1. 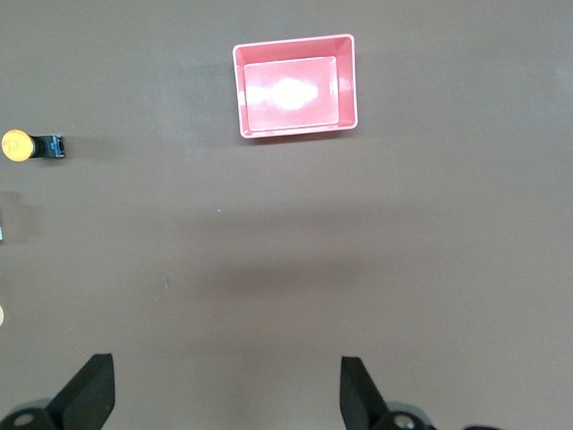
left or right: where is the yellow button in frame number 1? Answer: left
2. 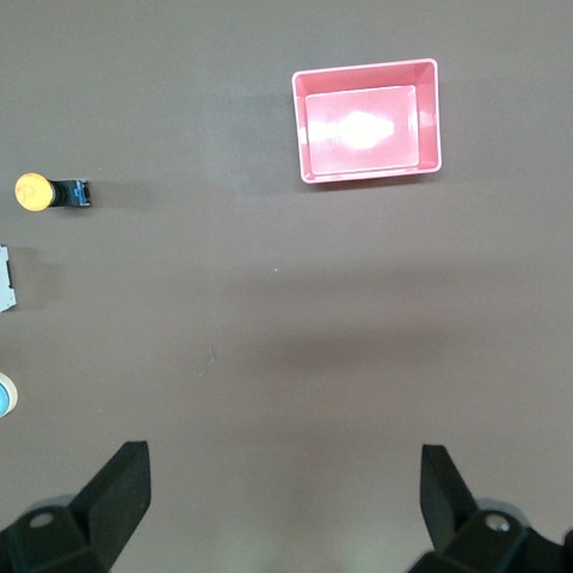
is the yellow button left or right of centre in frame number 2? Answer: left
